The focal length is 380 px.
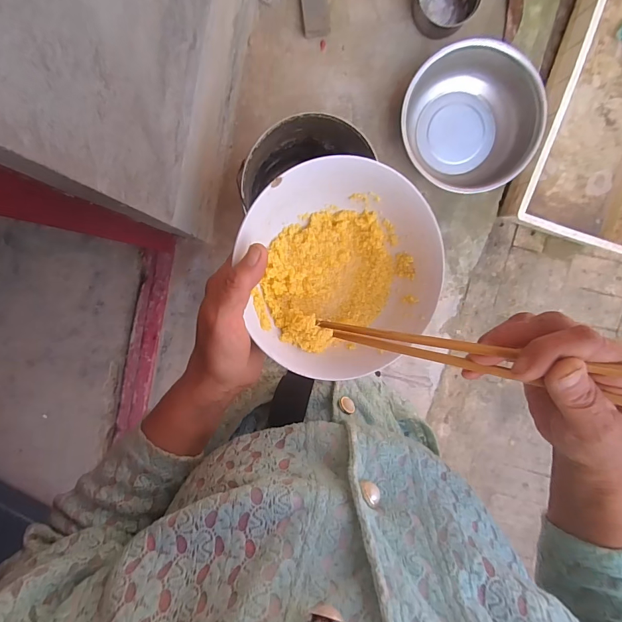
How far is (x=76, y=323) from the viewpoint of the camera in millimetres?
1062

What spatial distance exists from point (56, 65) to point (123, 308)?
0.81 meters

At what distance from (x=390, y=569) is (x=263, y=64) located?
1206mm

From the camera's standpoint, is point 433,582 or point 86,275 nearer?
point 433,582

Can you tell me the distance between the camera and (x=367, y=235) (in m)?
0.31

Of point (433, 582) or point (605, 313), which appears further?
point (605, 313)

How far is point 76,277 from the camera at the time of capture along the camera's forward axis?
101.7cm

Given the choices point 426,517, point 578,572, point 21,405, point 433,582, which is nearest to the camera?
point 433,582

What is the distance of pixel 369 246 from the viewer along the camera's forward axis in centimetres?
31.6

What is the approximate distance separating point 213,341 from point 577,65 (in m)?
1.32

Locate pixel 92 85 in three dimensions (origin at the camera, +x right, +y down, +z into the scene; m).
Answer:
(-0.245, -0.248, 0.423)

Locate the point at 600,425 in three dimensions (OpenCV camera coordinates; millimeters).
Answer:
(163, 66, 220)

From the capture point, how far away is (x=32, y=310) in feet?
3.40

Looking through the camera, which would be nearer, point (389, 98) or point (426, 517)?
point (426, 517)

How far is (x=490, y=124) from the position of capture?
3.715 feet

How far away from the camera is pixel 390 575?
0.573 feet

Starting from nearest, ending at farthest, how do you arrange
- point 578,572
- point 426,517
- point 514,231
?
point 426,517 < point 578,572 < point 514,231

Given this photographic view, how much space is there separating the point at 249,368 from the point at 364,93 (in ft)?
3.48

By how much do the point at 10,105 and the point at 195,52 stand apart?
490 mm

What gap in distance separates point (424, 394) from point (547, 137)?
82.6cm

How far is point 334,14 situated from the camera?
106.6cm

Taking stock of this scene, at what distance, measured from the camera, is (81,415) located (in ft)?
3.44

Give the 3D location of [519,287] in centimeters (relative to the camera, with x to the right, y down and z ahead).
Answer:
(68.9, -7.2, 131.5)
